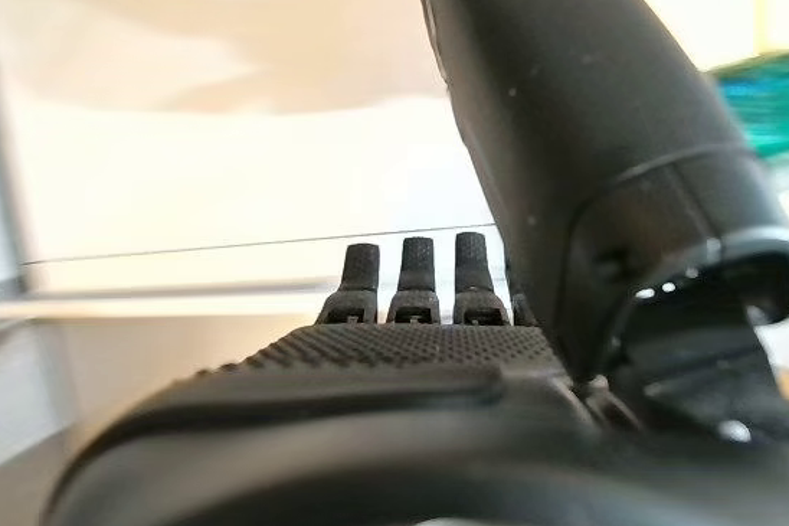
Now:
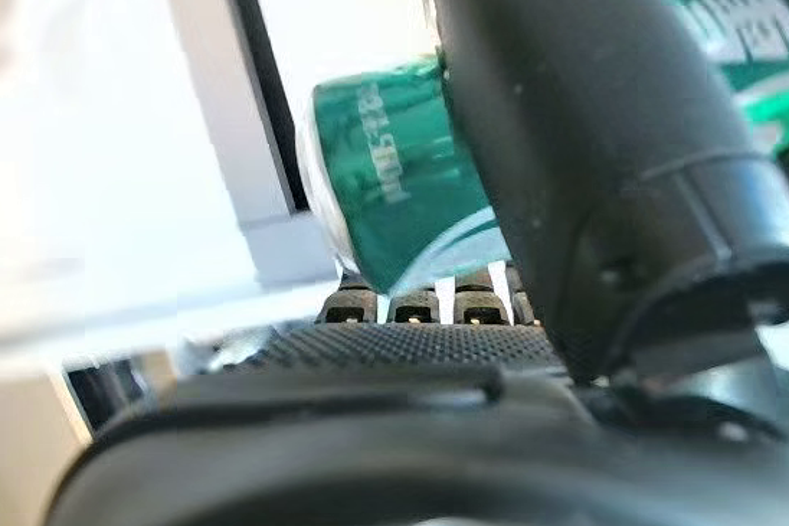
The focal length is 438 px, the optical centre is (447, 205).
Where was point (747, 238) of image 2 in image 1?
on the gripper
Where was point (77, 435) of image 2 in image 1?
hidden
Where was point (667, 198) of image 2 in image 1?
on the gripper
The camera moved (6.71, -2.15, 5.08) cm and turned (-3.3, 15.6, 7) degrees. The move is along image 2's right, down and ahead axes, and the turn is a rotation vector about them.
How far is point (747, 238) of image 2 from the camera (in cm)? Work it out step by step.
Same point in image 1: it moves with the camera, so can't triangulate
Depth by eye ≈ 4.1 cm
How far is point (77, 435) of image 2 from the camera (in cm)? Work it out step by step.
Same point in image 1: hidden, so can't triangulate
Depth by eye ≈ 36.9 cm
